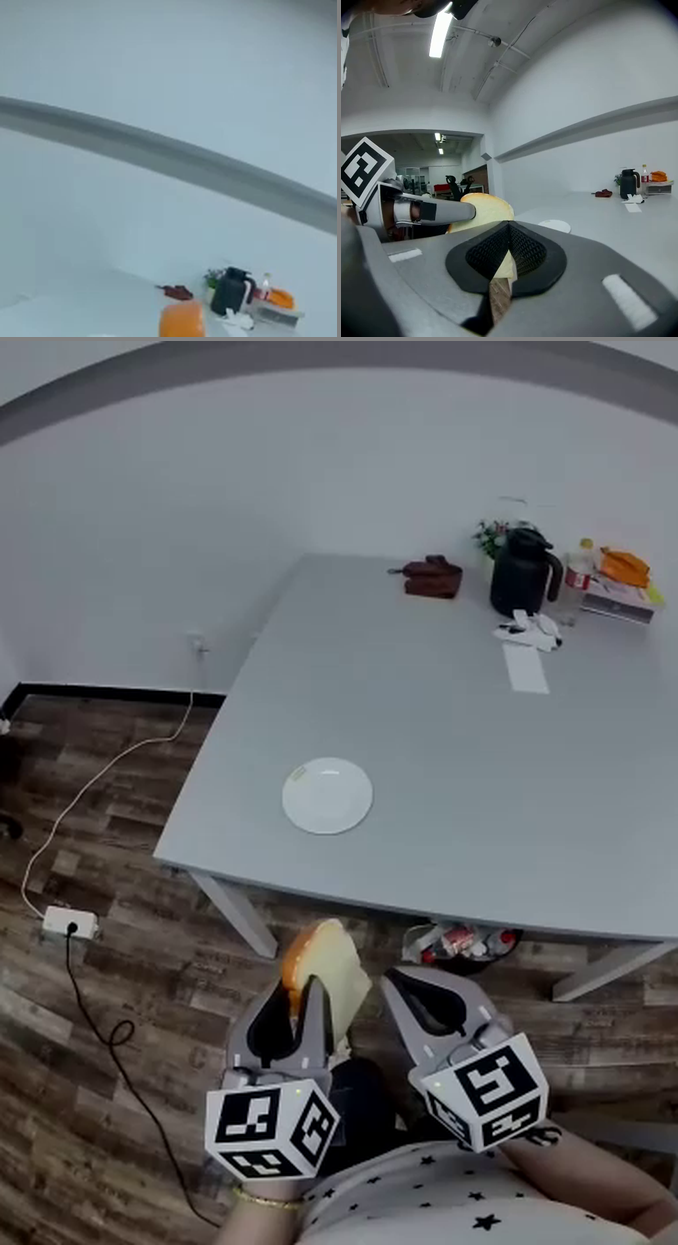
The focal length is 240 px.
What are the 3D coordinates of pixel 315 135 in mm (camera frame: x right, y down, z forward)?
(782, -206, 1205)

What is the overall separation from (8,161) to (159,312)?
125.7 centimetres

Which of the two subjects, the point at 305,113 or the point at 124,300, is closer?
the point at 124,300

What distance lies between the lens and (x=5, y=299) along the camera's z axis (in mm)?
1118

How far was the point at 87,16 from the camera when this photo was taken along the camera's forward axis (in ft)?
4.790

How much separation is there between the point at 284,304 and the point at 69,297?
3.210 feet

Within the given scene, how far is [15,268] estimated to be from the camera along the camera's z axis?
116.6 centimetres

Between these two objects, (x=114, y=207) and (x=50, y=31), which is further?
(x=50, y=31)

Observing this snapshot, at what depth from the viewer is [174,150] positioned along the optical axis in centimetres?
132.8

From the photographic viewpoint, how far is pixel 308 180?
113.3 centimetres

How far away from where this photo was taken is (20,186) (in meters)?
1.298

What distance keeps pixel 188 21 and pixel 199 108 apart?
0.613 meters

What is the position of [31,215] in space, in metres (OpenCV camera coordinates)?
(-0.773, 0.237, 1.248)

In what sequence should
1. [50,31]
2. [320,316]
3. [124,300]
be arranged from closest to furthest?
[124,300]
[320,316]
[50,31]

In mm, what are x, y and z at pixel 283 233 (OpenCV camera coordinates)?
(620, 331, 1186)

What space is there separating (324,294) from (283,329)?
43.2 cm

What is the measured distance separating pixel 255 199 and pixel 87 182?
0.913 meters

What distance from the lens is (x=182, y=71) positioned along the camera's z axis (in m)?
1.318

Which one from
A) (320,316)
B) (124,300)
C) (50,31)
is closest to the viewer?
(124,300)

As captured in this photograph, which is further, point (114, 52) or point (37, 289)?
point (114, 52)

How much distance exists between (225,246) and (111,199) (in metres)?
0.647

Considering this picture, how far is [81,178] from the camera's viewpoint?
129.7 centimetres

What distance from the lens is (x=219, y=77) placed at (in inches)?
51.34
